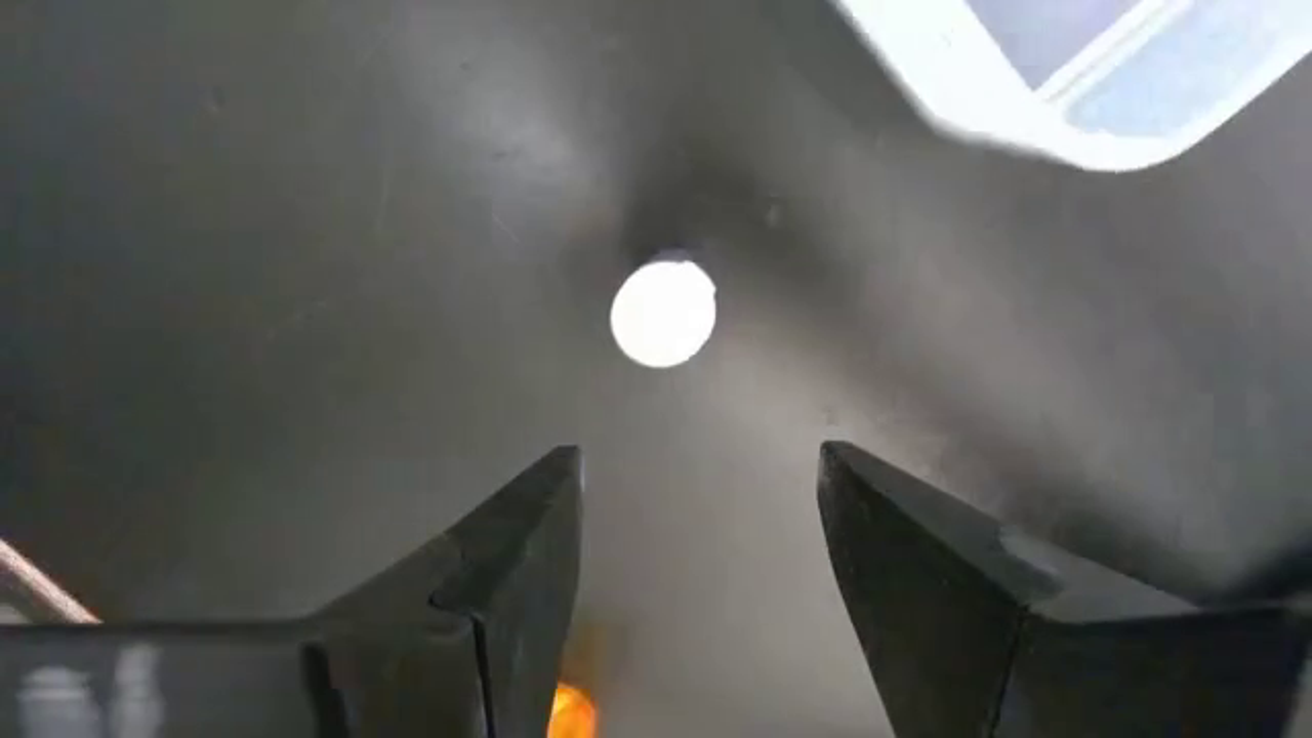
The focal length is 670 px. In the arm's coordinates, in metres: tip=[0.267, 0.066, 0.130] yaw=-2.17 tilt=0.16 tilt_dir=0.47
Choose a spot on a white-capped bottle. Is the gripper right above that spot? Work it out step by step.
White-capped bottle: at (665, 310)
Where the gripper would land: (737, 308)
Offset right in the image ≈ -0.019 m
Offset up in the image ≈ 0.011 m
Image right, in the arm's axes = (cos(yaw), sin(yaw)) = (cos(-2.17), sin(-2.17)) = (-0.564, -0.826)
Image up, in the arm's axes = (-sin(yaw), cos(yaw)) = (0.826, -0.564)
Move = offset right * image right + offset up * image up = -0.019 * (-0.564, -0.826) + 0.011 * (0.826, -0.564) = (0.020, 0.009) m
Target = tip + move = (0.267, 0.066) + (0.020, 0.009) = (0.287, 0.075) m
Distance to move = sqrt(0.020^2 + 0.009^2) = 0.022 m
Lined up (within 0.02 m)? 0.022 >= 0.02, so no
